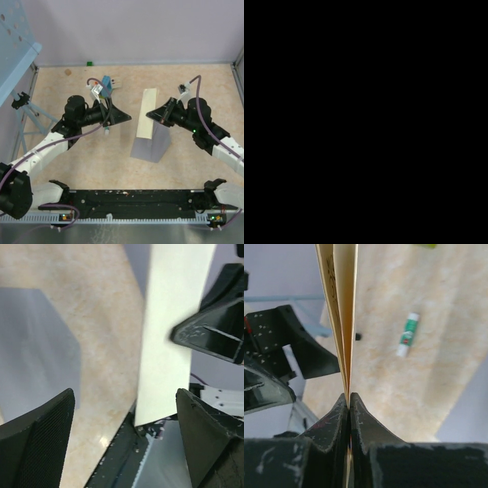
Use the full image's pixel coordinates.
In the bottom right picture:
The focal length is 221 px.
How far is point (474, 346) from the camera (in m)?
0.323
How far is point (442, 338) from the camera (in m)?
0.368
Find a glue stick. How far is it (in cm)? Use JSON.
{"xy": [407, 334], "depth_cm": 40.9}
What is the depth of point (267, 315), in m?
0.269
